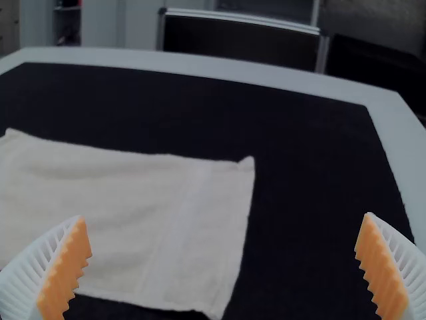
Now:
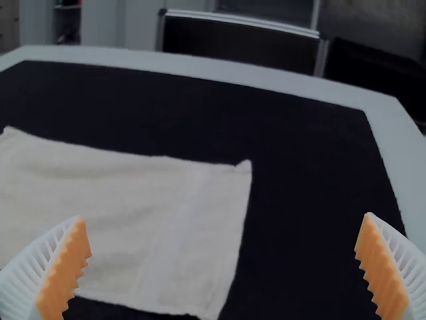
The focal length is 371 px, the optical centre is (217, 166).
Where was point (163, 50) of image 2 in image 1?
[164, 49]
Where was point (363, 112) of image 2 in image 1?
[365, 107]
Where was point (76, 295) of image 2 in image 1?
[79, 294]
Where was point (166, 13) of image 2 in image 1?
[166, 12]
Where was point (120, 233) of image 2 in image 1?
[123, 231]
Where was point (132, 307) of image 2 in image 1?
[136, 305]
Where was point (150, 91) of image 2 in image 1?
[151, 90]
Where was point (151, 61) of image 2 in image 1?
[152, 60]
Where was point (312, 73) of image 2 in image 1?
[313, 70]
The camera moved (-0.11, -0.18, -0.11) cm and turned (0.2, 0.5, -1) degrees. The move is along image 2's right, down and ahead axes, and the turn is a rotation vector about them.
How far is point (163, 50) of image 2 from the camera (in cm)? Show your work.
In image 1: (164, 49)
Lens distortion: too large to triangulate
Estimated depth ≈ 169.9 cm
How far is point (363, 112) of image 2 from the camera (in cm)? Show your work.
In image 1: (365, 107)
Lens distortion: too large to triangulate
Estimated depth ≈ 84.0 cm
